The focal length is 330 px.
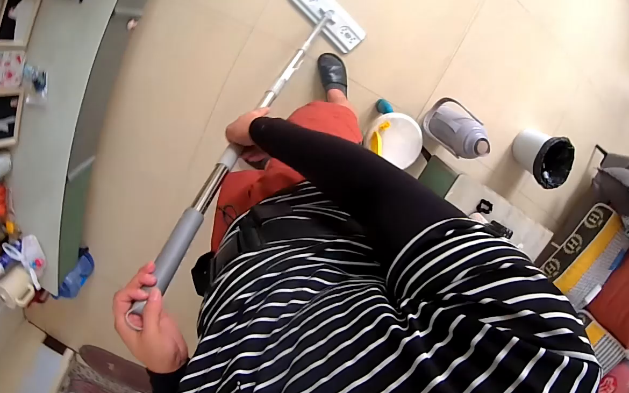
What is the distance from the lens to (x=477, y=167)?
1407 millimetres

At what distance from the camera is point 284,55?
1166mm

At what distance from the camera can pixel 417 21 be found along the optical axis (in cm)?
113.6

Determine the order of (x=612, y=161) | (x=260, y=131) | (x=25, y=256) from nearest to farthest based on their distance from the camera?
(x=260, y=131), (x=25, y=256), (x=612, y=161)

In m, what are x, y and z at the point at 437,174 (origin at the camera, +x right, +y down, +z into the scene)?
(0.442, -0.076, 1.131)

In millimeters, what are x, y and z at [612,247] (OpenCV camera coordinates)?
(1572, 297, 1194)

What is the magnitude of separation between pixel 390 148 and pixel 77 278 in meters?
1.605

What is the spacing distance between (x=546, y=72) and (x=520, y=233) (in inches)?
32.06

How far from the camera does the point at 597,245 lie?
1.221 metres

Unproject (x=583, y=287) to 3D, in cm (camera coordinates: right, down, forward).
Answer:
(147.1, 52.3, 131.4)

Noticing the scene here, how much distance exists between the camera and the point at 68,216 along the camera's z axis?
106.6cm

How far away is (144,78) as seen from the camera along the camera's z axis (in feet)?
3.888

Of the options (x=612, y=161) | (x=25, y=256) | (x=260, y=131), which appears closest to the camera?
(x=260, y=131)

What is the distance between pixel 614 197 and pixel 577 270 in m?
0.427

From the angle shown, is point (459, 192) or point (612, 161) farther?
point (612, 161)

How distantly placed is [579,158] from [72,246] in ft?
8.720

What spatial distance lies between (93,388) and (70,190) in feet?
6.989

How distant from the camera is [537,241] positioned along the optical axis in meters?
1.171

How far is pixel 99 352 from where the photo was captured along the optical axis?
179.7 centimetres

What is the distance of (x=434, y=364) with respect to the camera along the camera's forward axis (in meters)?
0.172

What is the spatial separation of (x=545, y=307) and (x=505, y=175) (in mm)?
1561

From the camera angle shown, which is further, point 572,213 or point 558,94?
point 572,213
